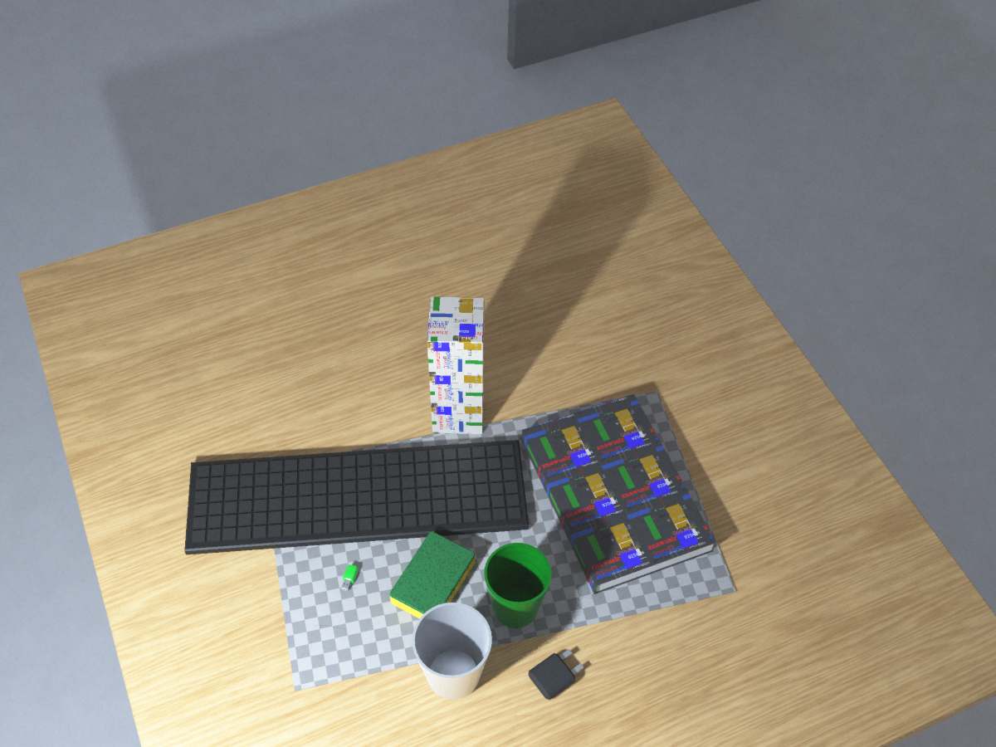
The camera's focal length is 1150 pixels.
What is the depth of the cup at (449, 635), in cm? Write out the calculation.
True span ≈ 10.2 cm
Edge pixels: (435, 606), (475, 687)
Span in pixels = √((475 − 435)² + (687 − 606)²) = 90 px
Depth = focal length × true span / span in pixels = 1150 × 10.2 / 90 = 130.3 cm
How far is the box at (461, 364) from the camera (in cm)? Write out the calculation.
True span ≈ 6.8 cm
Edge pixels: (428, 364), (483, 365)
Span in pixels = √((483 − 428)² + (365 − 364)²) = 55 px
Depth = focal length × true span / span in pixels = 1150 × 6.8 / 55 = 142.2 cm
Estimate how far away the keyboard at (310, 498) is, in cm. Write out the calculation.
True span ≈ 43.1 cm
Edge pixels: (188, 508), (523, 483)
Span in pixels = √((523 − 188)² + (508 − 483)²) = 336 px
Depth = focal length × true span / span in pixels = 1150 × 43.1 / 336 = 147.5 cm
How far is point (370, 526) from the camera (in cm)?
145.5
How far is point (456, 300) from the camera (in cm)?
142.7
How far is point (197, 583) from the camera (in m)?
1.43
